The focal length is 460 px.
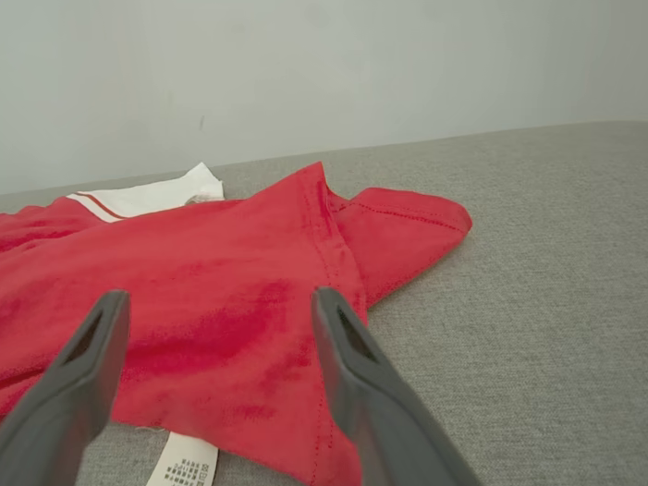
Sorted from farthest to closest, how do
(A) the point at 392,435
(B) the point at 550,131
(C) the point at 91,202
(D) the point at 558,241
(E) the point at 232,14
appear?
(E) the point at 232,14 > (B) the point at 550,131 > (C) the point at 91,202 > (D) the point at 558,241 > (A) the point at 392,435

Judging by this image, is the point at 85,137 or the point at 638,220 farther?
the point at 85,137

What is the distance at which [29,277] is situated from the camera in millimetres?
216

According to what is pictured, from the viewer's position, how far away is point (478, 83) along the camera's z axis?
1.962 ft

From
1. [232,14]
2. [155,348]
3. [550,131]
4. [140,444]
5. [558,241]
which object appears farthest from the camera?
[232,14]

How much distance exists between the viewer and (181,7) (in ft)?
1.73

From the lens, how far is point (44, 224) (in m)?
0.31

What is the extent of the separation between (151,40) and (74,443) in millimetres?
574

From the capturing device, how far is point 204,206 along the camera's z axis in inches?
11.14

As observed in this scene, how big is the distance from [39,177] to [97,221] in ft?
1.26

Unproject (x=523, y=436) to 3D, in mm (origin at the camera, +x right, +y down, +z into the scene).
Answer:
(75, 74, 180)

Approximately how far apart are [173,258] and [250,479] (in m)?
0.12

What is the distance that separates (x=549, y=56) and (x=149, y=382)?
589 mm

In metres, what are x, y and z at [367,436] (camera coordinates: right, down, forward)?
(0.008, 0.033, 0.077)

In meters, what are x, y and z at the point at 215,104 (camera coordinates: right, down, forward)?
(-0.138, -0.177, 0.582)

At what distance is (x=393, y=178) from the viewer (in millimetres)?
373

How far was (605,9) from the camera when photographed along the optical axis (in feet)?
1.88

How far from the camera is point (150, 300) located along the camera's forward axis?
211 mm

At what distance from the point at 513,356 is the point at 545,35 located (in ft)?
1.61

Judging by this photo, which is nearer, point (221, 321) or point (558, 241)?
point (221, 321)

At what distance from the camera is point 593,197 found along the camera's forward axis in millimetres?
330

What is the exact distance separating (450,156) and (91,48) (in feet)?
1.45

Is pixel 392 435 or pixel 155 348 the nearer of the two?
pixel 392 435
